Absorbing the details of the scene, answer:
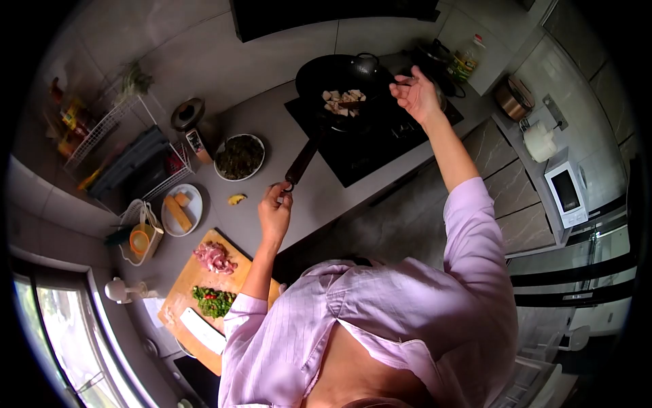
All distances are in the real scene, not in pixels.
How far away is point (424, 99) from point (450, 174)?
0.486 ft

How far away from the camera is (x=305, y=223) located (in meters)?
0.60

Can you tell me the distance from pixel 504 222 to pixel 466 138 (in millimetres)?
695

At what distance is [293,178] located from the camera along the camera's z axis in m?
0.45

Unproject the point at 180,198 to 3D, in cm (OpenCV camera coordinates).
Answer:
(-46.0, -2.6, 55.3)

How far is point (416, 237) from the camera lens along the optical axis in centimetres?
148.2

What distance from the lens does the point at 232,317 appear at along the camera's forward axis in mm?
342

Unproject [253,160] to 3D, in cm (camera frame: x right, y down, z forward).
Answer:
(-21.9, -14.2, 60.3)

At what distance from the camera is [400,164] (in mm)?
700

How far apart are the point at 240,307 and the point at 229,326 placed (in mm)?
48

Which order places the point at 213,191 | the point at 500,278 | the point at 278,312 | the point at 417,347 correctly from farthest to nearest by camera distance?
the point at 213,191 > the point at 278,312 > the point at 500,278 > the point at 417,347

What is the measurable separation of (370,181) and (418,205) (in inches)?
45.00

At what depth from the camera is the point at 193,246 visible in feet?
1.88

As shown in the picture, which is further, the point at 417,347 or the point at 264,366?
the point at 264,366

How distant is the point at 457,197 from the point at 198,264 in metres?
0.67

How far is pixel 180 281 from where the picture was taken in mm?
495

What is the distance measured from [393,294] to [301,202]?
420 millimetres

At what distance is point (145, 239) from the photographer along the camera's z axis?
1.520 ft

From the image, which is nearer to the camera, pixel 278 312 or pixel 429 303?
pixel 429 303

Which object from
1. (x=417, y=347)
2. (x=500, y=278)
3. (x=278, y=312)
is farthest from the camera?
(x=278, y=312)

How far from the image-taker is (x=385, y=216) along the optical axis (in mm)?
1405

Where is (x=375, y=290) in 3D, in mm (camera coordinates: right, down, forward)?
(68, 112, 260)

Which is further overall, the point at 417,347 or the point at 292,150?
the point at 292,150
